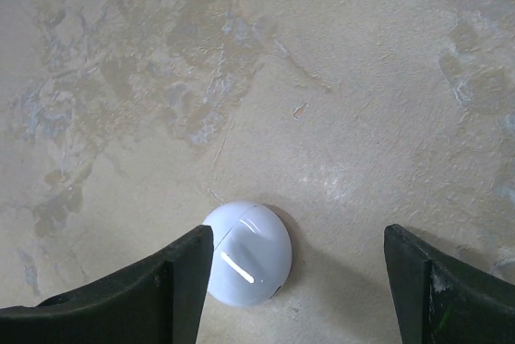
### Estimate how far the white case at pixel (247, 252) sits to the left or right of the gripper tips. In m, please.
0.022 metres left

